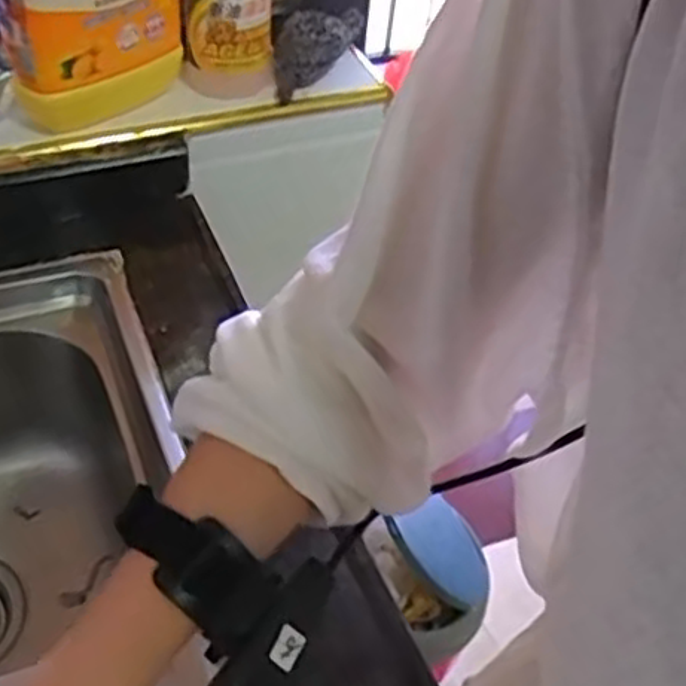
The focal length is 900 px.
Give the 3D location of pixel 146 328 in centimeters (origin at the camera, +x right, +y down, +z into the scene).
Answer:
(-14.5, -1.1, 65.2)

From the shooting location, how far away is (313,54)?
78.8 centimetres

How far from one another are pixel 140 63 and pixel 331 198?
8.42 inches

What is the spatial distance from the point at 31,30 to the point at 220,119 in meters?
0.17

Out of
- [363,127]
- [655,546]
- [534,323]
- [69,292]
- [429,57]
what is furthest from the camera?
[363,127]

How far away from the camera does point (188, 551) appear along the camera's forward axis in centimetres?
36.4

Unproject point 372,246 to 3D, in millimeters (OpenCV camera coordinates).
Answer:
(10, -37, 343)

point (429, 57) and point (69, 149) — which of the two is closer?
point (429, 57)

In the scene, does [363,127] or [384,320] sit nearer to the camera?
[384,320]

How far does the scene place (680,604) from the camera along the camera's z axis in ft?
0.74

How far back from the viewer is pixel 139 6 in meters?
0.70

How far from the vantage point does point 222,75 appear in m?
0.76

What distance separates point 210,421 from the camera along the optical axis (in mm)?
384

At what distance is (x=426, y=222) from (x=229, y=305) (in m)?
0.37

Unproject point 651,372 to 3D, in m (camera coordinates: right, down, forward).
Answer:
(0.076, 0.007, 0.233)

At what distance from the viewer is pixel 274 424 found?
372 mm

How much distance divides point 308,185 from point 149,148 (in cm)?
15.8

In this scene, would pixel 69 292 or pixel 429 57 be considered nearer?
pixel 429 57

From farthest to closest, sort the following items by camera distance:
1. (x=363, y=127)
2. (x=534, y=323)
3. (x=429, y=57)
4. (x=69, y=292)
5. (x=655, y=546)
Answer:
(x=363, y=127), (x=69, y=292), (x=534, y=323), (x=429, y=57), (x=655, y=546)

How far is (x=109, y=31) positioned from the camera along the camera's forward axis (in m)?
0.68

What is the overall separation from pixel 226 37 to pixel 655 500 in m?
0.62

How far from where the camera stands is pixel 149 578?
35.9 cm

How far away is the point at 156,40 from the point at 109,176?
0.387 ft
